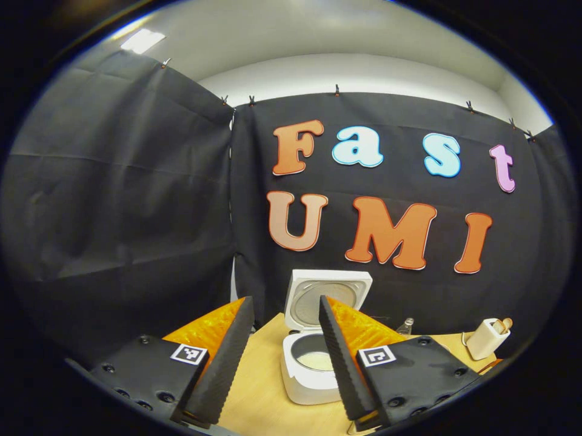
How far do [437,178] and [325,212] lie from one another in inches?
21.12

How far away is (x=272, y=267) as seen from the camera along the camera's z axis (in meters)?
1.00

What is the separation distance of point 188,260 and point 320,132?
932mm

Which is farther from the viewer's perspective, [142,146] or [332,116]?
[332,116]

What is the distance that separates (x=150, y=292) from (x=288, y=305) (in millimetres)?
552

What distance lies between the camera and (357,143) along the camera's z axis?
0.79 meters

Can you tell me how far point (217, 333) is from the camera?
8.5 cm

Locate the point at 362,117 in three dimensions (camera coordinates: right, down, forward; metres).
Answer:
(0.355, -0.558, 0.779)

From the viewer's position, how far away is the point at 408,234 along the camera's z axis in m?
0.68

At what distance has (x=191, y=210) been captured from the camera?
2.649 ft

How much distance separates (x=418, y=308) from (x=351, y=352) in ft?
2.79

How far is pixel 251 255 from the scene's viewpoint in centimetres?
105.5

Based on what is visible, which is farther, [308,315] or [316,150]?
[316,150]

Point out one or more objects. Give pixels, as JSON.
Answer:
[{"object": "white rice cooker", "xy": [313, 369]}]

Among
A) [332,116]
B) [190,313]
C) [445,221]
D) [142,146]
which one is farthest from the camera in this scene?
[332,116]

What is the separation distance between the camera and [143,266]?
54.9 cm

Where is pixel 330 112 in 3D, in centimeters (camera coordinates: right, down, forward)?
(20.7, -61.9, 84.8)

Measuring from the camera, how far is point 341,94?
825 mm
